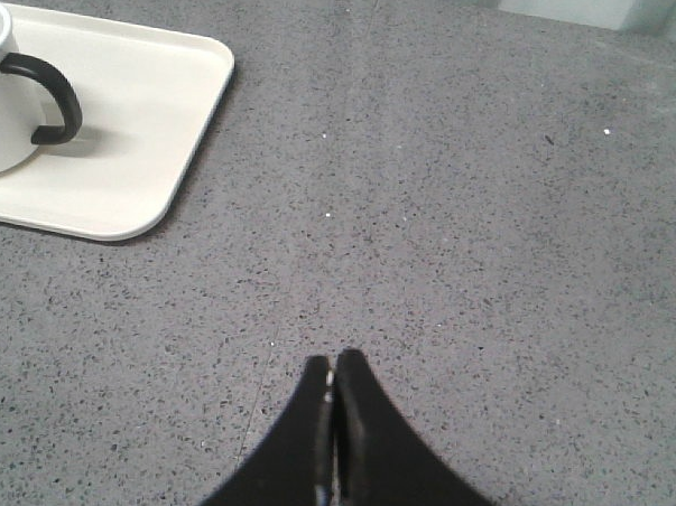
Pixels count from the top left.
Question: Between point (446, 365) and point (179, 171), how much farther out is the latter?
Answer: 6 centimeters.

Question: Of point (650, 184) and point (399, 340), which lies nearer to the camera?
Answer: Point (399, 340).

Question: Please determine whether point (323, 371) is closer to the camera than point (123, 344).
Answer: Yes.

